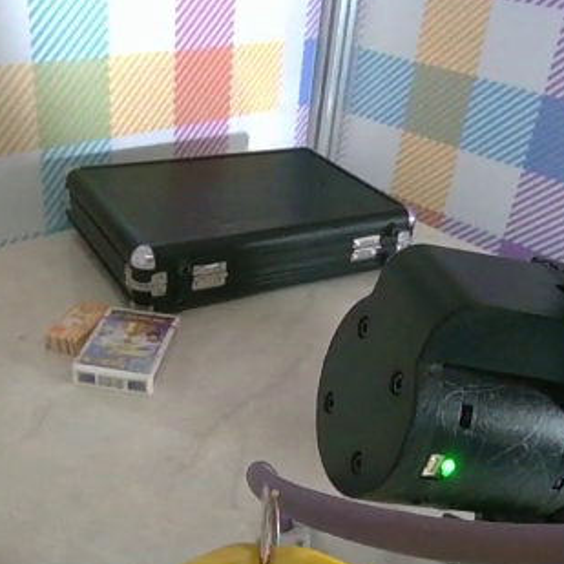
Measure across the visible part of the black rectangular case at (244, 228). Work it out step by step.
True size ~ 31.2 cm
Endpoints: (88, 242), (408, 214)
Size in the image = sqrt((408 - 88)**2 + (242 - 214)**2) = 321 px
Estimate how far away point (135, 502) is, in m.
0.435
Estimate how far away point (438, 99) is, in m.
0.896
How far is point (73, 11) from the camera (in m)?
0.702
